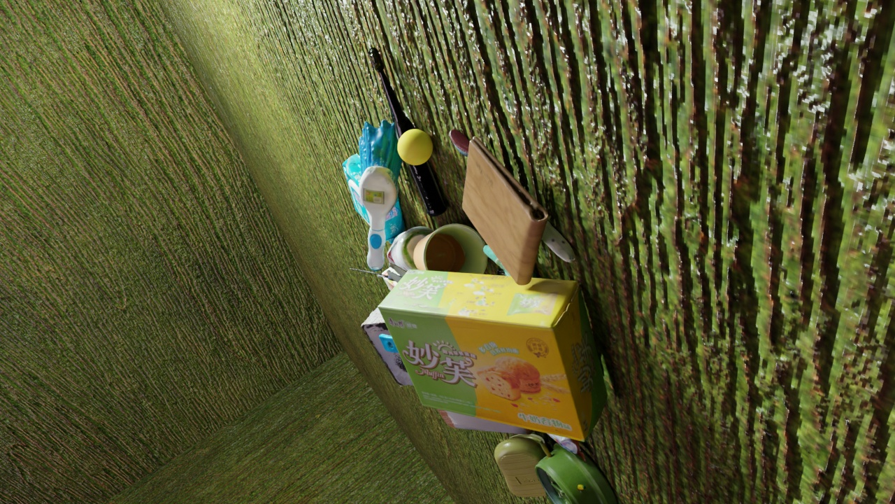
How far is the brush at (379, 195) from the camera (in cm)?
89.5
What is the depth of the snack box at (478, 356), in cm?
67.7
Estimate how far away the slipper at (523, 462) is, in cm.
99.8
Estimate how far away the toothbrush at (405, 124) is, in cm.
75.6
